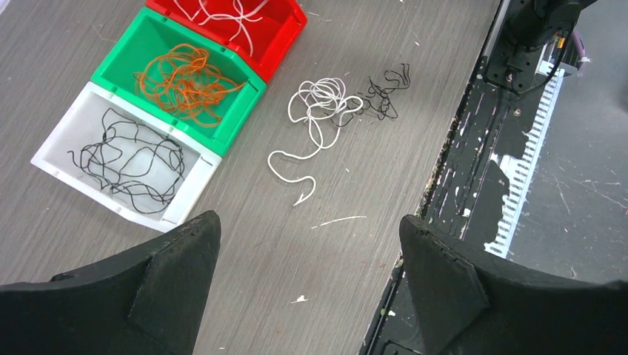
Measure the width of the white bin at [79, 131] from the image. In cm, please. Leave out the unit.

11.8

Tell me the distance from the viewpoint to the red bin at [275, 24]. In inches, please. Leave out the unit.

19.6

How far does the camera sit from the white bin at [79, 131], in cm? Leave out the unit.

40.1

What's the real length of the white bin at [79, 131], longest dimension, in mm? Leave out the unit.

186

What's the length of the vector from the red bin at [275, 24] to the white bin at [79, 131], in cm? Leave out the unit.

31.4

